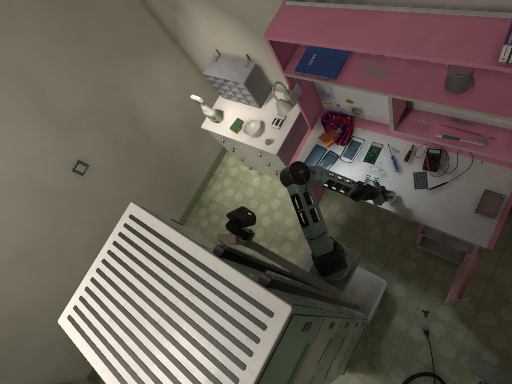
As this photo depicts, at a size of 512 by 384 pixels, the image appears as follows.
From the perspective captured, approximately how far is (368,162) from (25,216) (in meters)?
2.000

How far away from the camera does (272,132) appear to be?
2008 millimetres

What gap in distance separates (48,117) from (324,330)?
179.4cm

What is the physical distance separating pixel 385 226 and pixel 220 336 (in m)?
1.870

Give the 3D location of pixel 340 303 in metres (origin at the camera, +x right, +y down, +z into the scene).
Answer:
(0.378, 0.498, 1.404)

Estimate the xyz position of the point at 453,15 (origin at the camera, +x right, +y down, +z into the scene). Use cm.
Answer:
(61.9, -55.3, 98.4)

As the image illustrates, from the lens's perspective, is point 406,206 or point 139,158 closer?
point 406,206

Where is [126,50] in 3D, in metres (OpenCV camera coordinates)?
(-0.808, -0.883, 1.961)

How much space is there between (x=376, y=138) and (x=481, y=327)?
4.140 ft

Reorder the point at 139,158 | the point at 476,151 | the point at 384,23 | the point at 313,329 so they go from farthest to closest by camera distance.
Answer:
the point at 139,158 → the point at 476,151 → the point at 384,23 → the point at 313,329

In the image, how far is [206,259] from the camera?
73.3cm

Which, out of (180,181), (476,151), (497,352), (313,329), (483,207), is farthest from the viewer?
(180,181)

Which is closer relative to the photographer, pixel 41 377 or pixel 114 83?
pixel 114 83

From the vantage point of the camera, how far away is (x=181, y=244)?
2.548ft

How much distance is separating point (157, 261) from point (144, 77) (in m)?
1.713

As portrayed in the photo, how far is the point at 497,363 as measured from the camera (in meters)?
1.743

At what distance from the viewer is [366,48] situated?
1.073m

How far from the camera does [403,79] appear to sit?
4.011ft

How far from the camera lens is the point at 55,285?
2.160 metres

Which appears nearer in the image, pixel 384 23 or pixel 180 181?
pixel 384 23

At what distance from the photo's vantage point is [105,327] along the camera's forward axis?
0.779 metres

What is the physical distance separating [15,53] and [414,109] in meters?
1.962

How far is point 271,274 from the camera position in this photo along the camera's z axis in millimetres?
689
